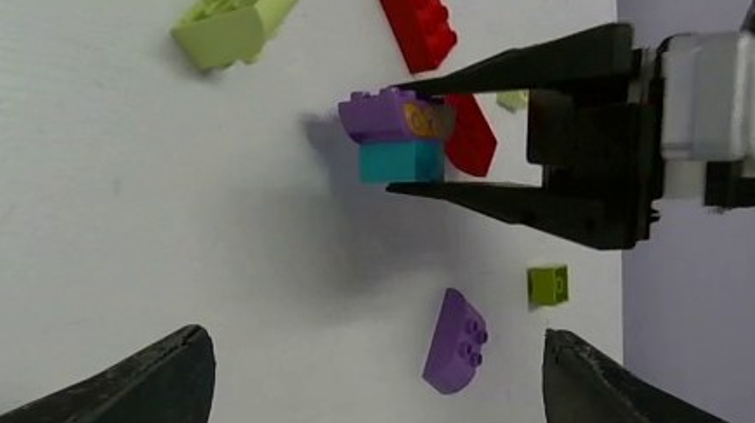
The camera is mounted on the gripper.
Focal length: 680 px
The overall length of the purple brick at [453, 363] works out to sixty millimetres.
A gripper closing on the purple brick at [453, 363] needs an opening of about thirty-two millimetres.
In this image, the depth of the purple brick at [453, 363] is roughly four hundred twenty-seven millimetres.
